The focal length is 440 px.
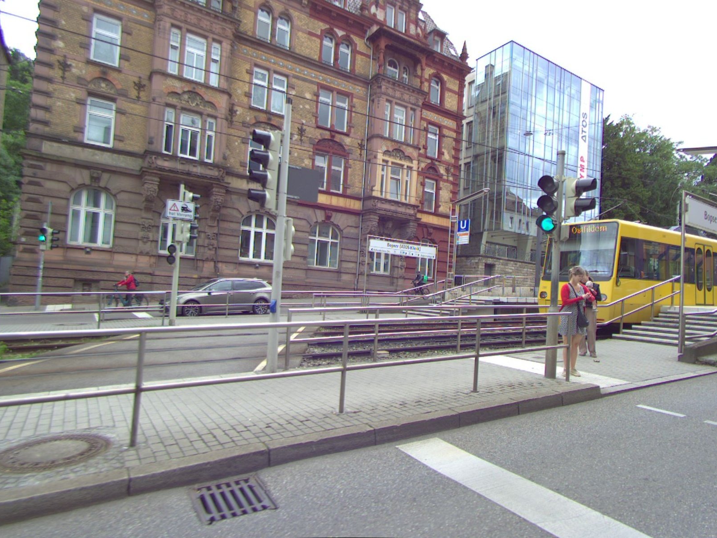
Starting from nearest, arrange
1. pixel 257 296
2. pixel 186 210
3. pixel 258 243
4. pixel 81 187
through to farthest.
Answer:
pixel 186 210 → pixel 257 296 → pixel 81 187 → pixel 258 243

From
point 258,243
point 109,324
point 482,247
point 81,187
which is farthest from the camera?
point 482,247

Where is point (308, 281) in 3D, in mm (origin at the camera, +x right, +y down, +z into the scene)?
(-2897, 694, 25779)

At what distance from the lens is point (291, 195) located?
6757 mm

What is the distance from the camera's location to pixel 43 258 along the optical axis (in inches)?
744

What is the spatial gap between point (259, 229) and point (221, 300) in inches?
395

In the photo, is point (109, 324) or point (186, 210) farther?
point (186, 210)

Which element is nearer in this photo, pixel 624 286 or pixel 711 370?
pixel 711 370

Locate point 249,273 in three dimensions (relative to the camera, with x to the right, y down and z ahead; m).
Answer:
(-5.94, 0.24, 23.92)

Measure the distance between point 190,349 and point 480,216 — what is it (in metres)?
32.0

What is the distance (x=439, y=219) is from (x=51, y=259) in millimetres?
23060

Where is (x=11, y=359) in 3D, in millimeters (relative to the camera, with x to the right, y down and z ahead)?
(-5406, 1354, 6793)

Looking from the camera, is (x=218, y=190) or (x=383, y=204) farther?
(x=383, y=204)

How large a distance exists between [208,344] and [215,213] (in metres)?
15.6

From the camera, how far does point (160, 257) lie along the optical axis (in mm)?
21827

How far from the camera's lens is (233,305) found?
16963mm

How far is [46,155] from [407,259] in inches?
805

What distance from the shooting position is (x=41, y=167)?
746 inches

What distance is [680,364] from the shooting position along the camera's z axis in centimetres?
805

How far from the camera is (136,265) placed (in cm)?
2081

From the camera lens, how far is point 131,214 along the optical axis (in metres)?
20.8

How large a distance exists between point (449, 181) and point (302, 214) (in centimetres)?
1209

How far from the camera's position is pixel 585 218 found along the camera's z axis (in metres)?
14.0
